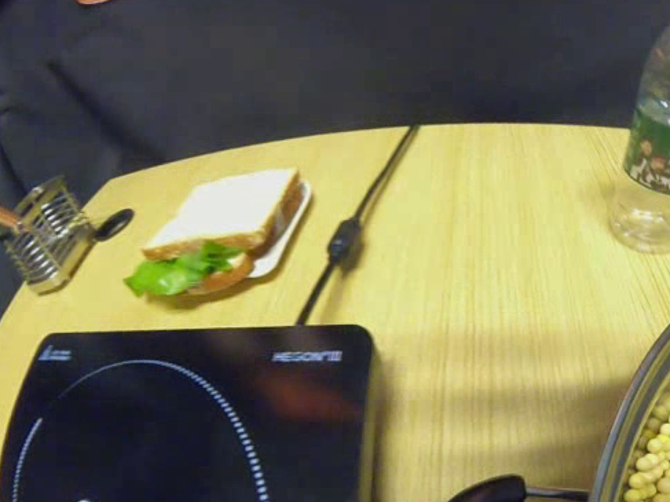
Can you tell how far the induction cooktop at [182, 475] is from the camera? Approximately 6.9 inches.
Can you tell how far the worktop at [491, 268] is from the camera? Approximately 11.5 inches.
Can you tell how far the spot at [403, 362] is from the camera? Approximately 9.8 inches.
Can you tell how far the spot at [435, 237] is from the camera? Approximately 13.2 inches.
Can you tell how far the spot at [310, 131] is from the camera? Approximately 23.2 inches.
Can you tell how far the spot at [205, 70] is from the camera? Approximately 21.8 inches.
